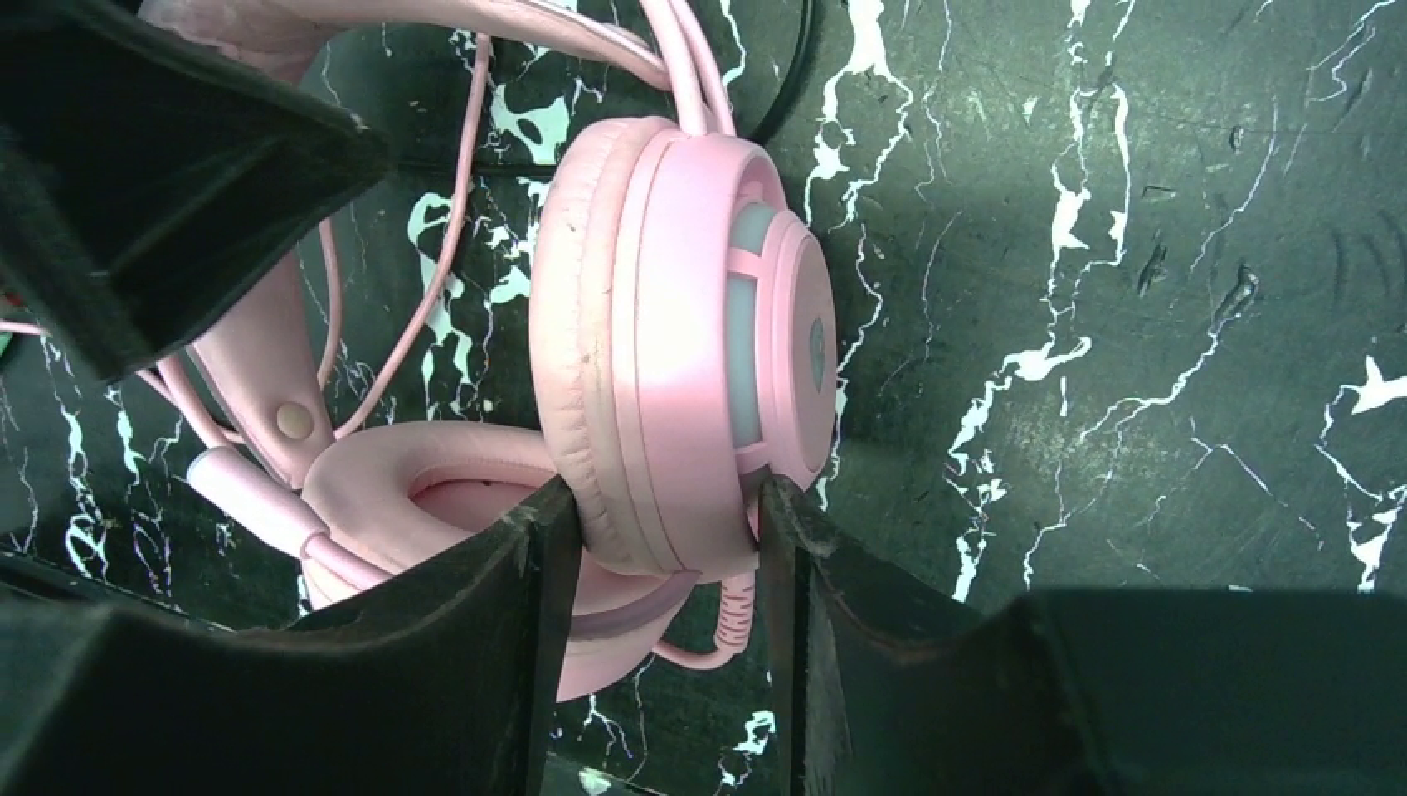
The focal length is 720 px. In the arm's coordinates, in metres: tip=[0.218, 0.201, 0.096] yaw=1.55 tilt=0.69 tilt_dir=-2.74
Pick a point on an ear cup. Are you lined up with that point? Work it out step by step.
Ear cup: at (573, 261)
Spot straight below the gripper: (666, 490)
Offset right in the picture ≈ -0.012 m
Offset up in the picture ≈ 0.047 m
Picture right, in the arm's axes = (cos(yaw), sin(yaw)) = (cos(1.55), sin(1.55)) = (0.021, 1.000)
Picture up, in the arm's axes = (-sin(yaw), cos(yaw)) = (-1.000, 0.021)
Move = offset right · picture right + offset up · picture up = -0.012 · (0.021, 1.000) + 0.047 · (-1.000, 0.021) = (-0.047, -0.011) m
Goal = tip + move = (0.218, 0.201) + (-0.047, -0.011) = (0.171, 0.190) m
Distance to move = √((-0.047)² + (-0.011)²) = 0.048 m
Lined up (within 0.02 m)? 0.048 ≥ 0.02, so no
